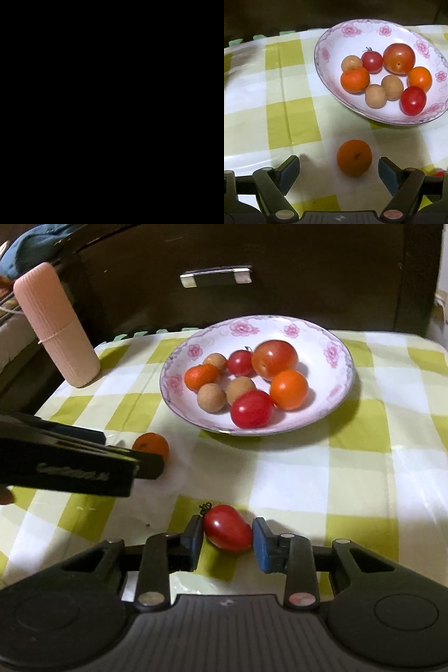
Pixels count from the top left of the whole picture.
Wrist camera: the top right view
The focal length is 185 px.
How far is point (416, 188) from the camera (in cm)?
8.0
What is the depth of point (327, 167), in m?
0.177
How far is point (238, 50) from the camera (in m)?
0.248
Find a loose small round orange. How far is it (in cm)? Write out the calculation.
Location: (354, 157)
Edge pixels: (354, 139), (354, 177)
Size in pixels = 177 - 139 = 38 px
Physical size ≈ 3.5 cm
Distance = focal length * physical size / size in pixels = 185 * 3.5 / 38 = 17.0 cm
